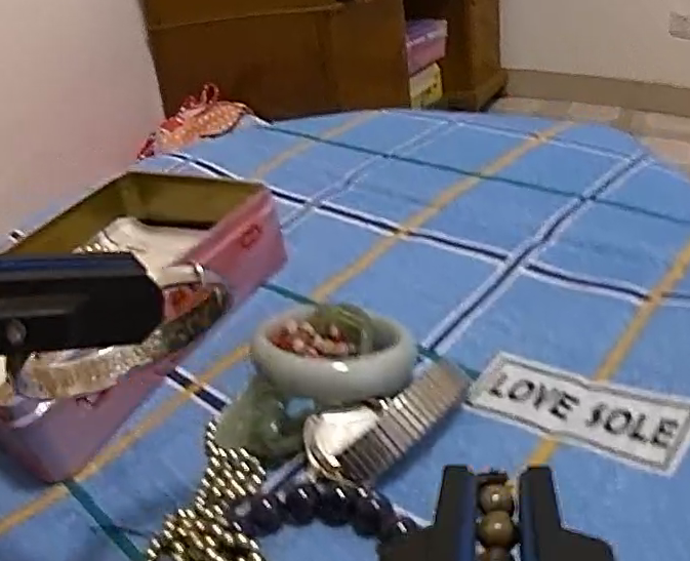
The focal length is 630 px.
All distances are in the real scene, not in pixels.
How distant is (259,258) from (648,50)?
2114mm

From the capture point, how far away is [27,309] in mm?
126

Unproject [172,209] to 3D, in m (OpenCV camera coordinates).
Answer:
(-0.121, -0.049, 0.426)

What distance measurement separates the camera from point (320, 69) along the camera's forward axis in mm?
1328

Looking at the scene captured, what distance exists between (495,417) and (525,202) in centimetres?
17.2

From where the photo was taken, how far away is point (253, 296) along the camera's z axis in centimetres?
35.3

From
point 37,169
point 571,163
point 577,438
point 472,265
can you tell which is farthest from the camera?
point 37,169

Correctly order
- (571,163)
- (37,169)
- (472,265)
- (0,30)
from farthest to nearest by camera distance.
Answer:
(37,169) → (0,30) → (571,163) → (472,265)

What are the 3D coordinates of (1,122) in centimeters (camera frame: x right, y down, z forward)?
(-76.9, -34.6, 120.3)

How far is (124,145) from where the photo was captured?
1.528 m

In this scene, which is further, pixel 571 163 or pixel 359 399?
pixel 571 163

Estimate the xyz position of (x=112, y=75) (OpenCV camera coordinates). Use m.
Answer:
(-0.600, -0.506, 1.443)

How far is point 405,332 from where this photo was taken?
0.271m

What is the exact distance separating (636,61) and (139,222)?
2.100m

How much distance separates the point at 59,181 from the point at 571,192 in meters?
1.314

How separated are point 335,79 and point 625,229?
1100 mm

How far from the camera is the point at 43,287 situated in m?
0.132

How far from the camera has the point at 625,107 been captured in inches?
82.41

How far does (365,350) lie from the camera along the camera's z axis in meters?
0.277

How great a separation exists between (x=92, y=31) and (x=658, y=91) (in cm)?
185.8

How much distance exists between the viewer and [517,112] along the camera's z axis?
2164 millimetres

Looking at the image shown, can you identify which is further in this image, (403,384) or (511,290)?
(511,290)

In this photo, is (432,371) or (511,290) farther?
(511,290)
